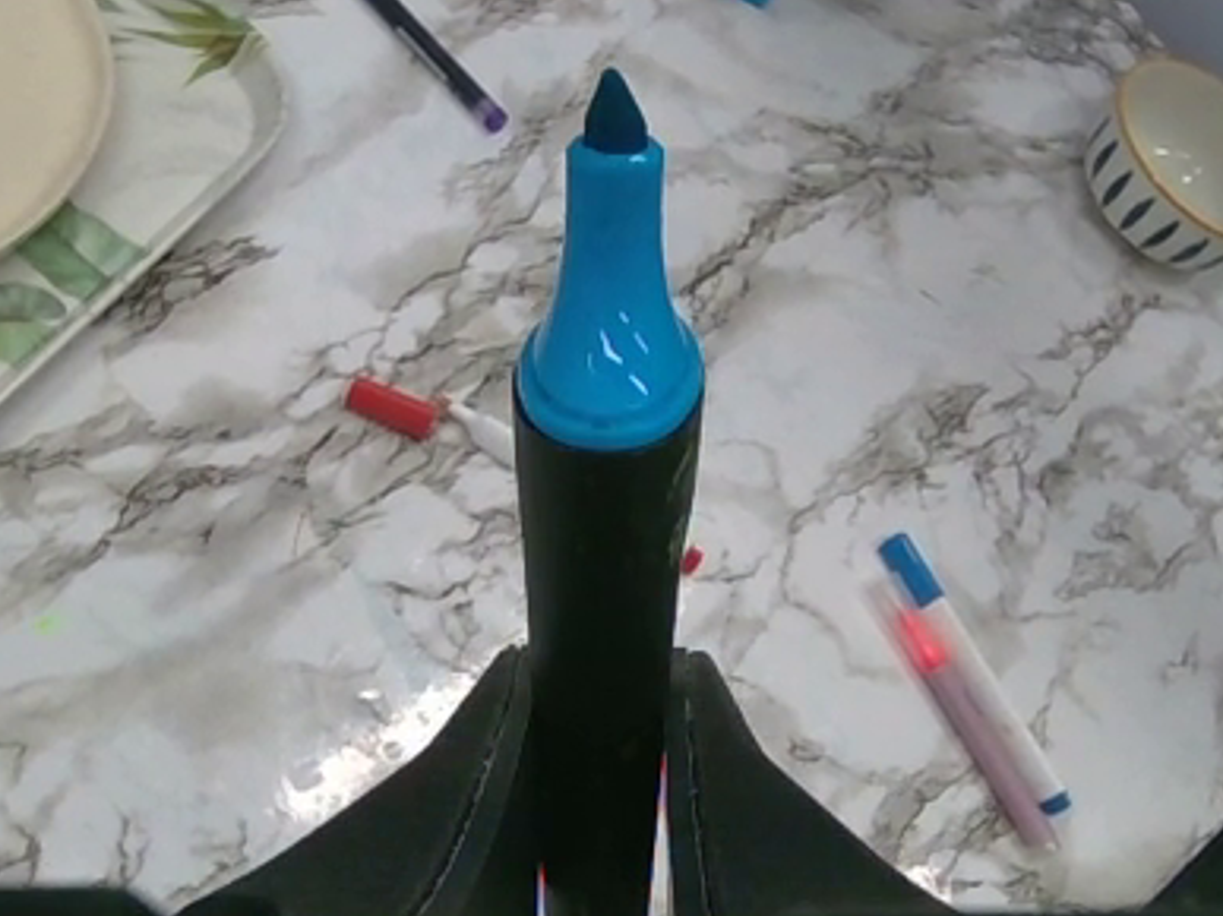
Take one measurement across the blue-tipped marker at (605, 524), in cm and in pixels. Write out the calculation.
Real span ≈ 1.5 cm
Endpoints: (523, 524), (687, 524)
Span in the image = 687 − 523 = 164 px
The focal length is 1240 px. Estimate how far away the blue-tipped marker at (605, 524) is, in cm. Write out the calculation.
Distance from the camera = focal length × real span / span in the image = 1240 × 1.5 / 164 = 11.3 cm
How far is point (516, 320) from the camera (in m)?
0.474
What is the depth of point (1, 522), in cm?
37.2
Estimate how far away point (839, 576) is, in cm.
48.2
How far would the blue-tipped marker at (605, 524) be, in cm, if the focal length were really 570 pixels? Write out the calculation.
Distance from the camera = focal length × real span / span in the image = 570 × 1.5 / 164 = 5.2 cm
